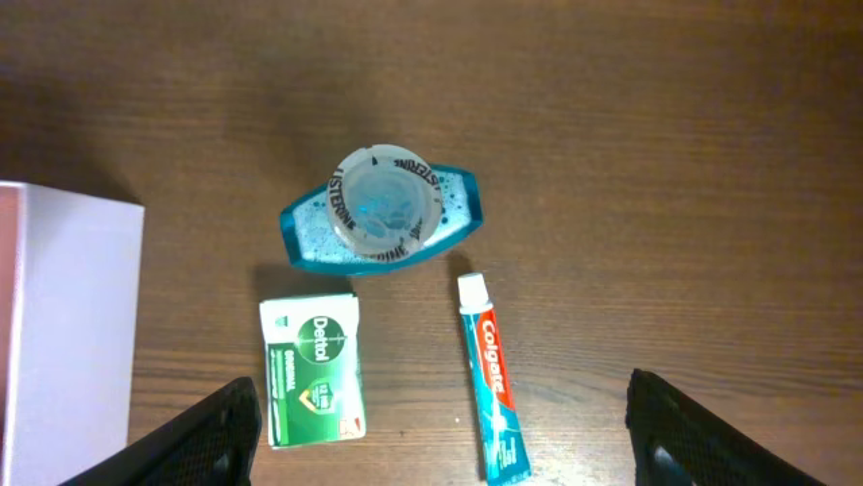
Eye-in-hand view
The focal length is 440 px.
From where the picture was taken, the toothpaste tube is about 11.0 inches away.
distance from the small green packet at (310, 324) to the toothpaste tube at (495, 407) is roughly 5.0 inches
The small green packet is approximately 2.1 inches in width.
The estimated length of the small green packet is 3.4 inches.
